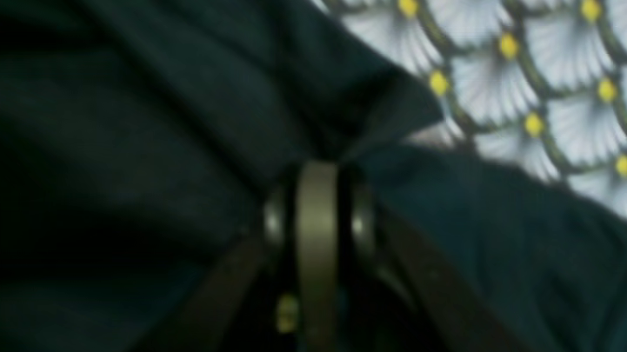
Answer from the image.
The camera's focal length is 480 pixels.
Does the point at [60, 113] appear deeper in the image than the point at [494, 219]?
no
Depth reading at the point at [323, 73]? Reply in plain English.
14.1 cm.
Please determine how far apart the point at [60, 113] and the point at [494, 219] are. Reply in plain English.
My estimate is 13.6 cm.
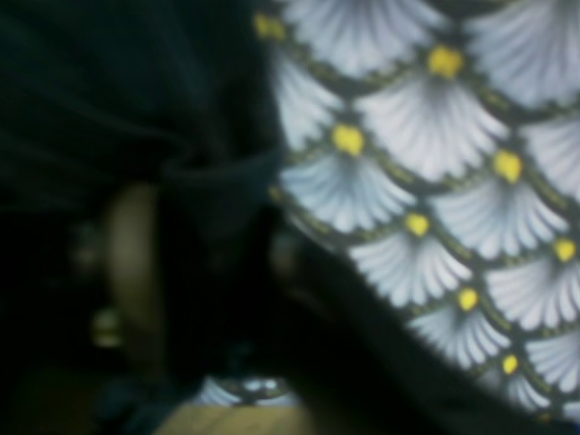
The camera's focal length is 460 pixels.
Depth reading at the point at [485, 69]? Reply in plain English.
10.9 cm.
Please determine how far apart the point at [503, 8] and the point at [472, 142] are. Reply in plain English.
My estimate is 2.7 cm.
